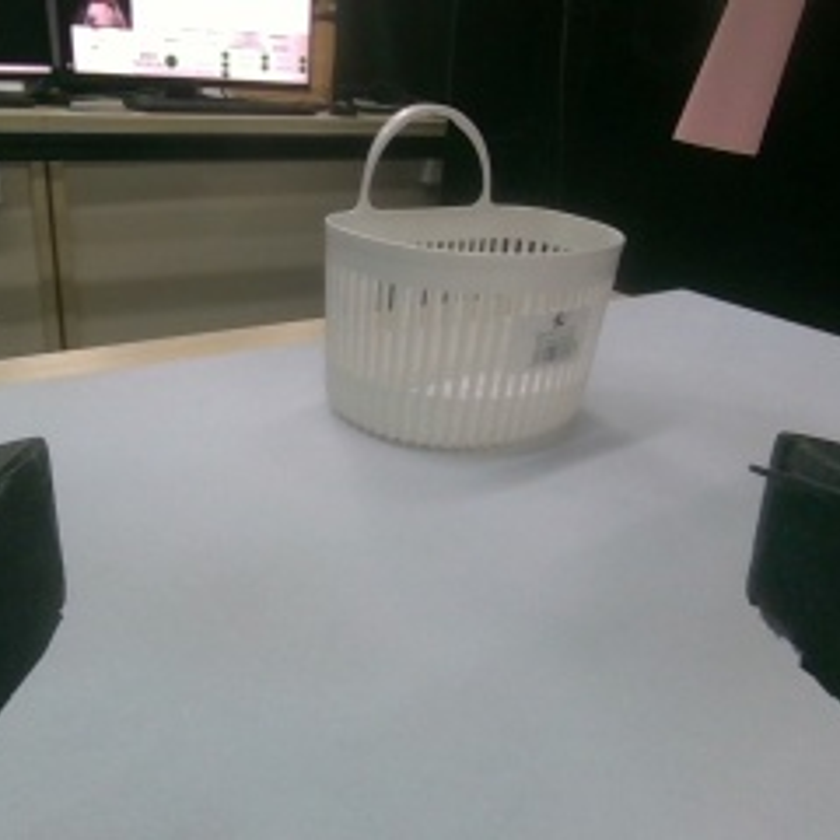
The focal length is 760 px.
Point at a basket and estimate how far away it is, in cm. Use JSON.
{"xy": [467, 288], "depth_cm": 33.5}
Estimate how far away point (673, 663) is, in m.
0.249
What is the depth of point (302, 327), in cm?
61.7
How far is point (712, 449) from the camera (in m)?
0.399
